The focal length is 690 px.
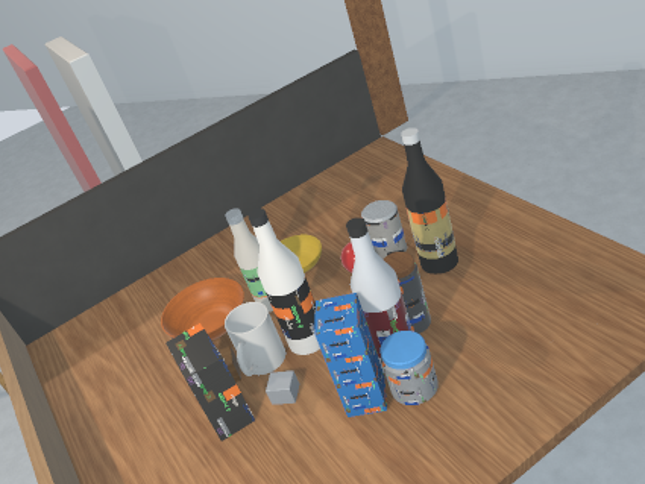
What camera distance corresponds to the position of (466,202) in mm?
1523

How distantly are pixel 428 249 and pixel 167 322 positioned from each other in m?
0.548

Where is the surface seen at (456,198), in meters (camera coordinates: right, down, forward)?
(0.299, -0.098, 1.547)

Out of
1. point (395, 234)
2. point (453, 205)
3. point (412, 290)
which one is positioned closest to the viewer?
point (412, 290)

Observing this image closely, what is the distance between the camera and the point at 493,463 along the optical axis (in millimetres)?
1006

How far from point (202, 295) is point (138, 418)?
0.300m

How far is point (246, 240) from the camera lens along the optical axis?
132.6 centimetres

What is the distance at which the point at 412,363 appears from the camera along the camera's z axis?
3.509 feet

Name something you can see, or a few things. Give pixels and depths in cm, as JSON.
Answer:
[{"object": "mug", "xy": [255, 343], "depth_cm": 123.3}, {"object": "can", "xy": [384, 226], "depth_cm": 137.9}, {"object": "bottle", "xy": [286, 287], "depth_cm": 119.3}, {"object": "block", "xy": [283, 387], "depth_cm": 118.6}]

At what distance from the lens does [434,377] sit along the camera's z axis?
112.0 cm

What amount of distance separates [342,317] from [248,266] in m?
0.355

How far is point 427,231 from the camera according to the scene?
51.25 inches

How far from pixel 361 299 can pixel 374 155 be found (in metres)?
0.770

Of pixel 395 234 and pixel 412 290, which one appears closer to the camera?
pixel 412 290

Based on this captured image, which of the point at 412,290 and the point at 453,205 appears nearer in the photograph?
the point at 412,290

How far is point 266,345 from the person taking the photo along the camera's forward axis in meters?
1.246

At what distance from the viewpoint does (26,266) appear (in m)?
1.519

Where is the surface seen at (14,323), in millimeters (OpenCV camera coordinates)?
(-687, 183, 1555)
